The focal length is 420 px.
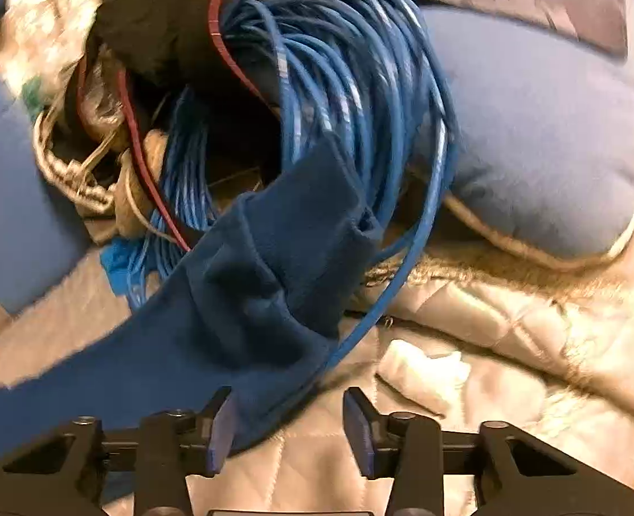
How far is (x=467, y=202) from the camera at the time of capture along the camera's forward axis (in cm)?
21.6

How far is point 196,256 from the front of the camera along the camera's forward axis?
0.24 meters

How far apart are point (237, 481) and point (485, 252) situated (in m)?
0.18

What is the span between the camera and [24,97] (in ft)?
1.60

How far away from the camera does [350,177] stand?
19.2 cm

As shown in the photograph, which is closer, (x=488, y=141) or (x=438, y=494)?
(x=438, y=494)

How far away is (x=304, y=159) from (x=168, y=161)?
0.21 meters

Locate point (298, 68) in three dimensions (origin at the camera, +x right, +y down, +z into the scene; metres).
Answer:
(-0.010, -0.117, 0.242)

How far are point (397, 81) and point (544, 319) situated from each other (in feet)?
0.48

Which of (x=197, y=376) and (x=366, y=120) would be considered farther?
(x=197, y=376)

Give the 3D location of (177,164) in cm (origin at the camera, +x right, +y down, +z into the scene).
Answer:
(-12.8, -8.8, 37.2)

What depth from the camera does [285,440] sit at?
202 millimetres

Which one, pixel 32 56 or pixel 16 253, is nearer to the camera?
pixel 16 253

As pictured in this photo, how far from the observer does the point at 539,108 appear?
8.06 inches

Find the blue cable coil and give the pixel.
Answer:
(352, 84)

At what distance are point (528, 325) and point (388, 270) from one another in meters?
0.08

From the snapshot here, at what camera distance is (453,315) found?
8.59 inches

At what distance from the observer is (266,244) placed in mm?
208
